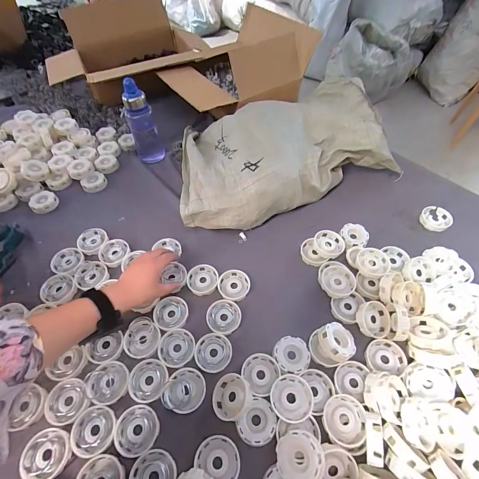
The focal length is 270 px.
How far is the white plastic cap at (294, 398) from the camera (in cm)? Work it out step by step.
Edges: (291, 374), (291, 423)
Actual size ≈ 7.2 cm
Apparent size = 423 − 374 = 49 px
Depth = focal length × actual size ÷ apparent size = 270 × 7.2 ÷ 49 = 39.7 cm
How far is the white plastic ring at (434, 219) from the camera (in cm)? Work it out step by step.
Edges: (418, 219), (453, 219)
Actual size ≈ 7.7 cm
Apparent size = 453 − 418 = 35 px
Depth = focal length × actual size ÷ apparent size = 270 × 7.7 ÷ 35 = 59.4 cm
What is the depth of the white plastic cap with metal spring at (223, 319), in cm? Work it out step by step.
Edges: (225, 299), (225, 335)
Actual size ≈ 6.5 cm
Apparent size = 335 − 299 = 36 px
Depth = focal length × actual size ÷ apparent size = 270 × 6.5 ÷ 36 = 48.8 cm
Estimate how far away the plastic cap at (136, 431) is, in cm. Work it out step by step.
Edges: (136, 405), (136, 457)
Actual size ≈ 7.9 cm
Apparent size = 457 − 405 = 52 px
Depth = focal length × actual size ÷ apparent size = 270 × 7.9 ÷ 52 = 41.0 cm
